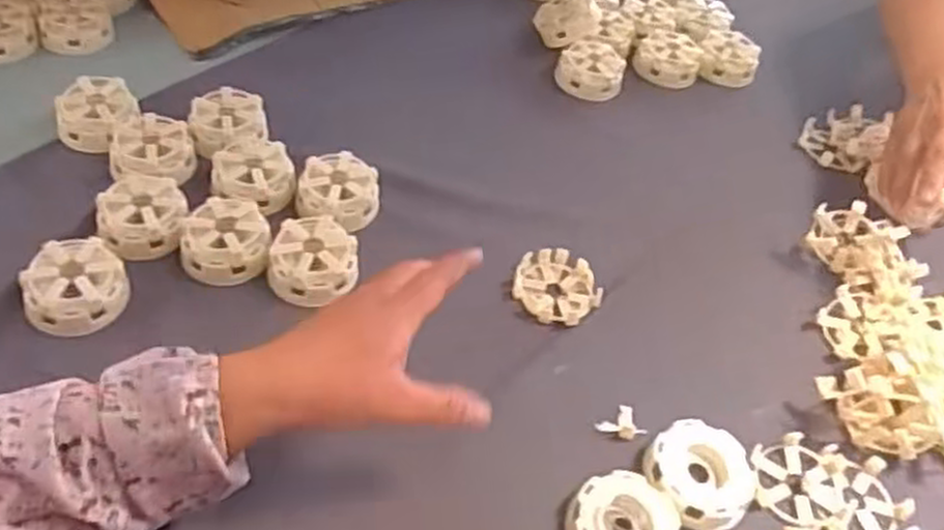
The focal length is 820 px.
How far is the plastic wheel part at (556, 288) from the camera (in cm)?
63.7
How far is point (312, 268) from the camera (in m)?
0.607
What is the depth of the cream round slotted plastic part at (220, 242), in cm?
62.5
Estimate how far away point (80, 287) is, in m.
0.561
